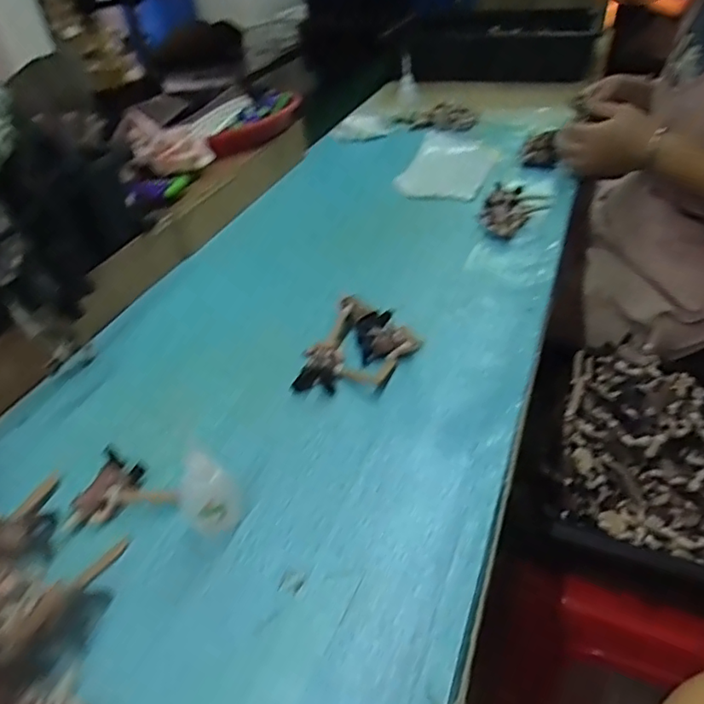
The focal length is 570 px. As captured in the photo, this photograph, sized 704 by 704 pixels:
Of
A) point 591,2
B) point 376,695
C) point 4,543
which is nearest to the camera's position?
point 376,695

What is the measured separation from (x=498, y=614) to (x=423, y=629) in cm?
62.5

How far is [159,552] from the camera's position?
0.378m

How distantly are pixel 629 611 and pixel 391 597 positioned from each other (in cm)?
37.2

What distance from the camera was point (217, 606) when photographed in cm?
34.7

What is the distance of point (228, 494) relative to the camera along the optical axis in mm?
371

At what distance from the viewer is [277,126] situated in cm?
83.4

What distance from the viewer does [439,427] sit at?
1.491 ft

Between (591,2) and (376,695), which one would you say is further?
(591,2)

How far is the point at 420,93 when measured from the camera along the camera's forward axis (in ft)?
3.760

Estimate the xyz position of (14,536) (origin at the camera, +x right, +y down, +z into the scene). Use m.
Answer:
(-0.218, 0.119, 0.370)

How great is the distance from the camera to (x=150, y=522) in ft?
1.300

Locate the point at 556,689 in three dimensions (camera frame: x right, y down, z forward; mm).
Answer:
(292, 480, 817)

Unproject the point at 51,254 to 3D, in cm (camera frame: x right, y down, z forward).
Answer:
(-24.9, -8.1, 47.5)

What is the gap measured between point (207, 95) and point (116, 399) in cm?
68.4

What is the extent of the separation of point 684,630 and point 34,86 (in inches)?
46.37

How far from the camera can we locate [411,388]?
490mm

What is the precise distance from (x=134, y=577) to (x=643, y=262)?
78.2 centimetres

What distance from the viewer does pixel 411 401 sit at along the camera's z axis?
47.8 centimetres

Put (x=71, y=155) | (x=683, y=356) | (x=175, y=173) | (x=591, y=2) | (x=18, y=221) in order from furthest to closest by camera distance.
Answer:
(x=591, y=2), (x=683, y=356), (x=175, y=173), (x=71, y=155), (x=18, y=221)

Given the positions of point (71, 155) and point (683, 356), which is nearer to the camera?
point (71, 155)

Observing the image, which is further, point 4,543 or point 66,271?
point 66,271

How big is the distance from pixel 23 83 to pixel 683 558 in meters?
1.138
